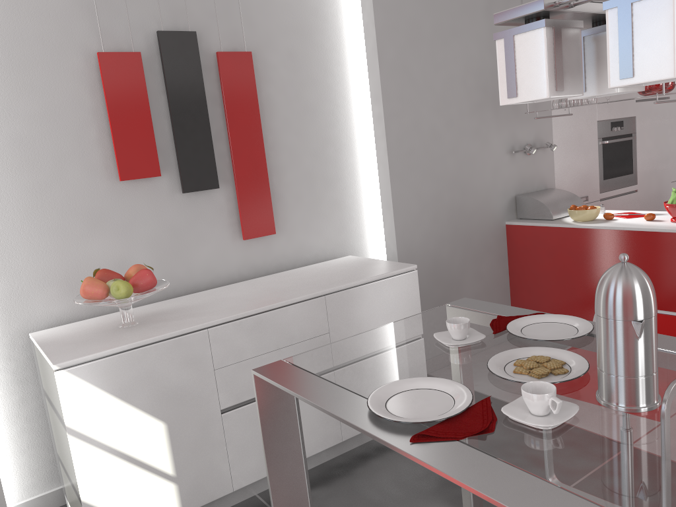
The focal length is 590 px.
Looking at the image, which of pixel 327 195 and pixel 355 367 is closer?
pixel 355 367

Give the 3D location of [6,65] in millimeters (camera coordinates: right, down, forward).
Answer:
(-1453, -822, 2563)

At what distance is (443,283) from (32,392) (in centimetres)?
248

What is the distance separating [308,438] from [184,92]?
1.82 metres

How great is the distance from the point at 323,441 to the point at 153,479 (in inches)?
32.7

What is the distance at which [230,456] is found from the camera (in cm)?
258

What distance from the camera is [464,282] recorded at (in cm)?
404

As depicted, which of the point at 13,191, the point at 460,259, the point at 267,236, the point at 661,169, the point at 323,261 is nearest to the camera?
the point at 13,191

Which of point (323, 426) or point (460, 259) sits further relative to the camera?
point (460, 259)

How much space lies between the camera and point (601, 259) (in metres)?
3.68

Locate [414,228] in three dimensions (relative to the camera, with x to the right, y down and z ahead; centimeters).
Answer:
(49, -16, 374)

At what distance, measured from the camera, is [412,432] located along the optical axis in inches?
43.0

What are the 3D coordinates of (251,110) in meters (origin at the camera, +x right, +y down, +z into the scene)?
(-0.47, -0.78, 3.19)

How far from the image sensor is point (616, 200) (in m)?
5.05

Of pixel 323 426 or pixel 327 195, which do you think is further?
pixel 327 195

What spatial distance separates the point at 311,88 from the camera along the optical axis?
136 inches

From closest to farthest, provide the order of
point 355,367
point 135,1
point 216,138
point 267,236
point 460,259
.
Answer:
point 355,367, point 135,1, point 216,138, point 267,236, point 460,259

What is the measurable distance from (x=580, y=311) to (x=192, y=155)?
2.66 meters

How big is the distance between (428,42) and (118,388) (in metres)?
2.72

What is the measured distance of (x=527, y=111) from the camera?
3.99m

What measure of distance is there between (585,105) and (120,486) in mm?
3456

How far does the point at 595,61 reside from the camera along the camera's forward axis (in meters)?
1.08

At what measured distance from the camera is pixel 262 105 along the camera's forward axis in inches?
129
